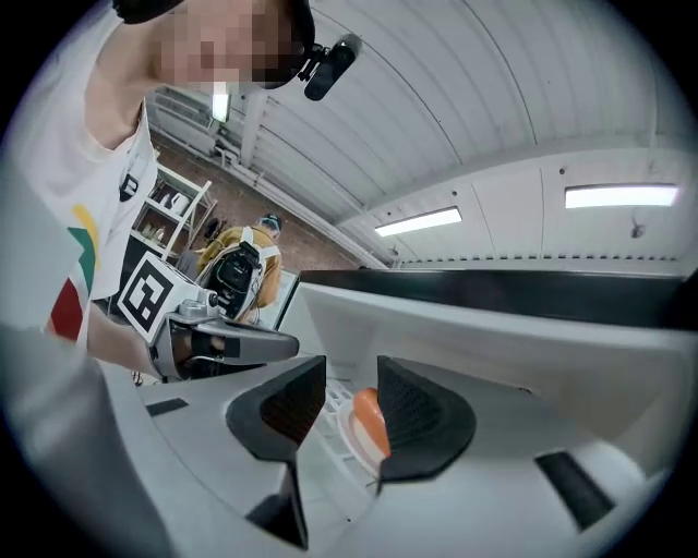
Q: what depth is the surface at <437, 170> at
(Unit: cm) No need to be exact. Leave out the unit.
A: 146
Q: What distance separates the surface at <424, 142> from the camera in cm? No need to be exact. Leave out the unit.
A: 124
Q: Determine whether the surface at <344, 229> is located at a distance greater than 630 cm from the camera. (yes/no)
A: no
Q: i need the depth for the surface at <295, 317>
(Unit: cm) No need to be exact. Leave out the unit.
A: 26
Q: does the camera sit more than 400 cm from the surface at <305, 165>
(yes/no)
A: no
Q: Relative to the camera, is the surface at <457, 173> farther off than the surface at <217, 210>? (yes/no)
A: no
